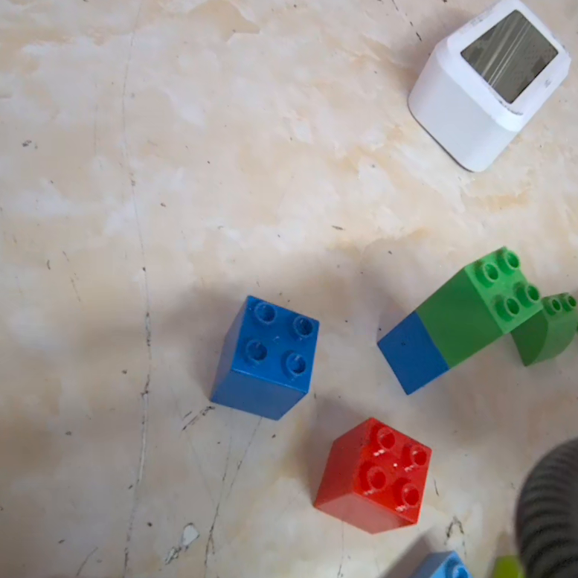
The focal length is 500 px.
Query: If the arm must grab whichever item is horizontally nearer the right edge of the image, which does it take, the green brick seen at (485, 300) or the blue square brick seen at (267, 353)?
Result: The green brick.
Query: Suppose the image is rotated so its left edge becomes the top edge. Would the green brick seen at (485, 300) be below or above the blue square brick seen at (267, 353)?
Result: Below.
